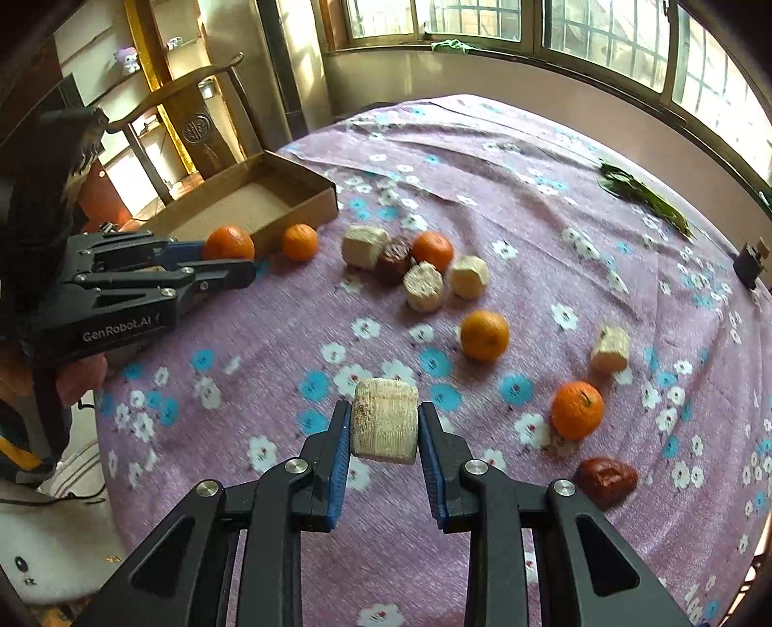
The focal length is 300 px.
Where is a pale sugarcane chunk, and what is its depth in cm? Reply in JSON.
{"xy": [384, 414], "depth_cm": 10.4}
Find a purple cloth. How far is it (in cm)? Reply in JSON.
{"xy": [226, 397], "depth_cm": 19.6}
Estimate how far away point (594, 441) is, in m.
0.15
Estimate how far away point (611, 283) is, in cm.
21.1
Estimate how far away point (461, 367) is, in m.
0.20
